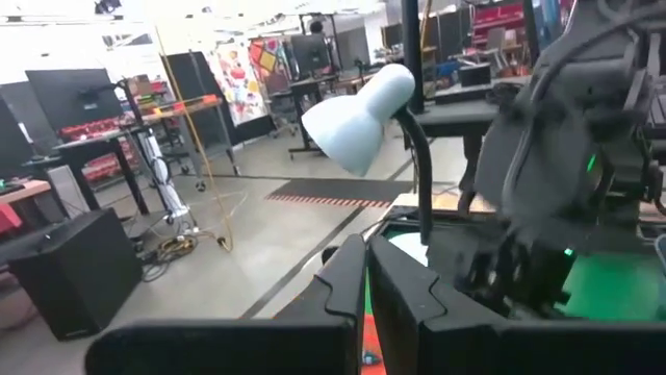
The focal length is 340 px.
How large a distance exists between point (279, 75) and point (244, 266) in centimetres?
393.2

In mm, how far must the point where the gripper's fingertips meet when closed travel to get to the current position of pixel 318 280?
39

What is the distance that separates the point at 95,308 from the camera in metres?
1.915

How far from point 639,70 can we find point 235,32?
5694 mm

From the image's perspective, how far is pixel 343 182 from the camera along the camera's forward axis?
339.9 centimetres

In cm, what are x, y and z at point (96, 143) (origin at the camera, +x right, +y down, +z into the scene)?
(-192.7, -38.0, 268.2)

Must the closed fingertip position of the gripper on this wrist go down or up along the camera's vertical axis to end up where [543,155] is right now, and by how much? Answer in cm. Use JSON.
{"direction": "up", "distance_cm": 4.0}

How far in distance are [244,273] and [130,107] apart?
194.7 centimetres

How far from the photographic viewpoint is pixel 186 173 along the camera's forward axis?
4628 mm

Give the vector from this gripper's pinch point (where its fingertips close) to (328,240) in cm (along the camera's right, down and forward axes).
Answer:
(-6.5, 33.5, 230.9)

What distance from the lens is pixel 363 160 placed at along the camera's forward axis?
1.562 feet

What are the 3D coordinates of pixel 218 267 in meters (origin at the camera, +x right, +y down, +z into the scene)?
(-0.832, 0.539, 2.370)

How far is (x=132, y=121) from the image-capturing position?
3.037 m

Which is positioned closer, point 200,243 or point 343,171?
point 200,243

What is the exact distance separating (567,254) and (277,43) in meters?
5.671

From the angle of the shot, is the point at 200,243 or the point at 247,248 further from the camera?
the point at 200,243

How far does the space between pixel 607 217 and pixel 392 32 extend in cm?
507.6

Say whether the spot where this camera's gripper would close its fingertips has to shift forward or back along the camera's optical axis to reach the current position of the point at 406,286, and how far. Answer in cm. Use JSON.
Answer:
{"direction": "back", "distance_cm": 3.9}

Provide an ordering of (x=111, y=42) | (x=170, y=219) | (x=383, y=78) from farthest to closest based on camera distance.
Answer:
(x=111, y=42) → (x=170, y=219) → (x=383, y=78)

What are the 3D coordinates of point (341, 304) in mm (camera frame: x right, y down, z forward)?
(1, 21, 63)

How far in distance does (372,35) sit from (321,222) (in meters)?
3.714

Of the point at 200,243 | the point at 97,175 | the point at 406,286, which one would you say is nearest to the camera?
the point at 406,286

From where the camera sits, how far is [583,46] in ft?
0.855

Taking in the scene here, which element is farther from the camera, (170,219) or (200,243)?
(170,219)

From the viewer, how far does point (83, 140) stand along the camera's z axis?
2.626 metres

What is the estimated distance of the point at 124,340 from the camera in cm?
3.5

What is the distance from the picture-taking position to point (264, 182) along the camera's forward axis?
3896 mm
